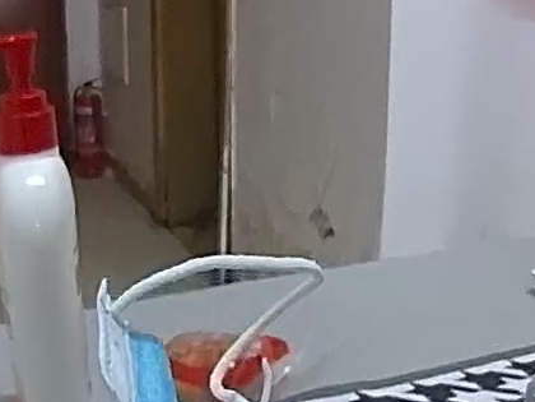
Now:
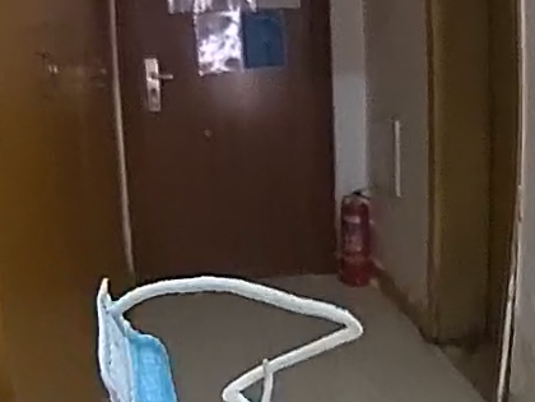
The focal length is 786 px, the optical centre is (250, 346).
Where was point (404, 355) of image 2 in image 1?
[137, 240]
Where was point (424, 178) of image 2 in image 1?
[148, 61]
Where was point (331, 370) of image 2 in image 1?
hidden
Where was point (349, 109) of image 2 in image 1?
[81, 0]
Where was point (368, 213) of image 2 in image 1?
[100, 104]
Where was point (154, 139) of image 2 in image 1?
out of view
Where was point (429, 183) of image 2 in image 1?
[153, 65]
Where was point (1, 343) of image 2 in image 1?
out of view
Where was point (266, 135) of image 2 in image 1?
out of view
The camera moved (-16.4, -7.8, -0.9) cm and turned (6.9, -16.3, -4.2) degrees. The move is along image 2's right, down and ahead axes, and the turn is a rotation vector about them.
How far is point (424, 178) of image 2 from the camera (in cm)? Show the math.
Match in image 1: (148, 61)
Lens distortion: too large to triangulate
Depth by eye ~ 292.7 cm
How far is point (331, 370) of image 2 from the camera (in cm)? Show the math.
Match in image 1: hidden, so can't triangulate
Depth by eye ~ 278.3 cm
